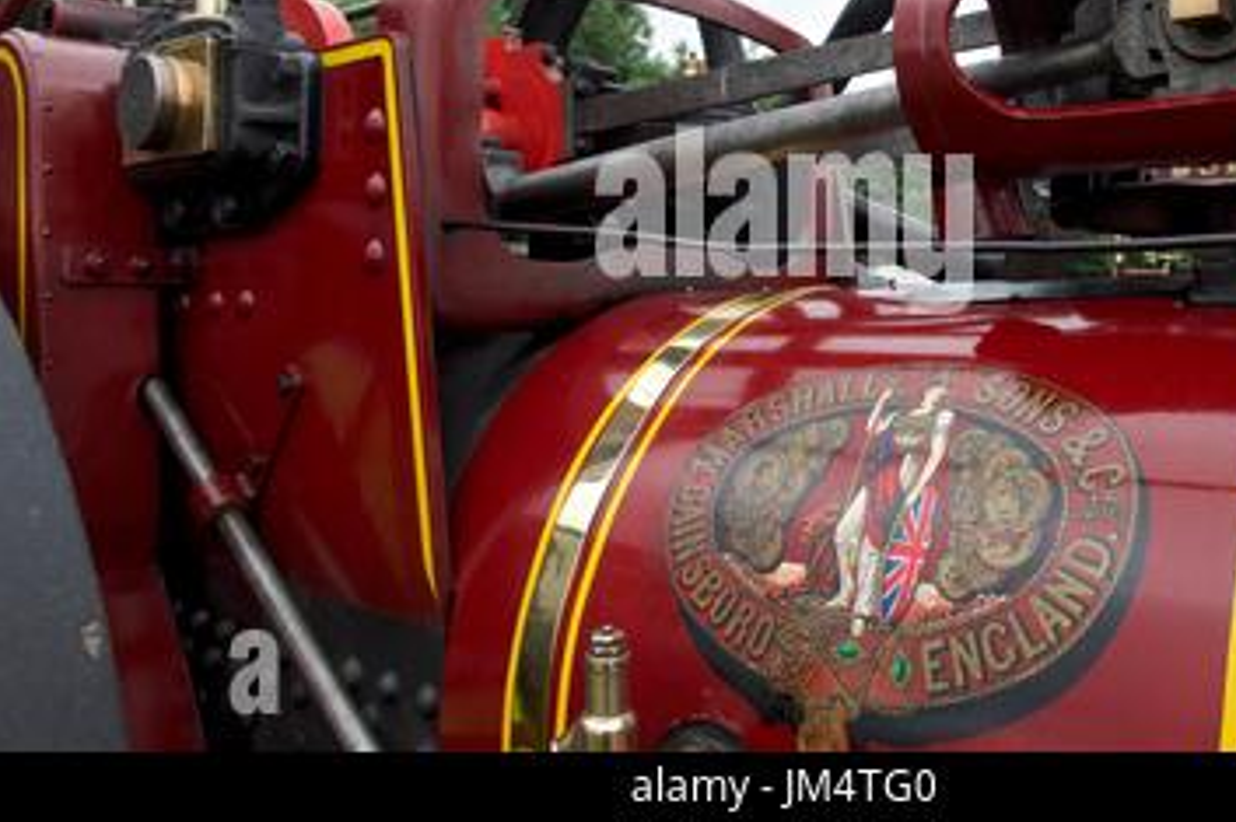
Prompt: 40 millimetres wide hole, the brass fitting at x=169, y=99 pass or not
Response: No.

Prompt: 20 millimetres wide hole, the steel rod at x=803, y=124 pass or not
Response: No.

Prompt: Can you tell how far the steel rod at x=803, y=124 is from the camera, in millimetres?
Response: About 1910 millimetres.

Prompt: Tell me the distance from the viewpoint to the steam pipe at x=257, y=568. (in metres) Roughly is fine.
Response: About 1.85 metres.

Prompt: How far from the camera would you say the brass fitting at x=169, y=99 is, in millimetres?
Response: About 1887 millimetres.

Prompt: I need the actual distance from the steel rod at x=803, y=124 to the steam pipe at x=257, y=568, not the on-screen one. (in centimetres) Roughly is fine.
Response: About 64 centimetres.

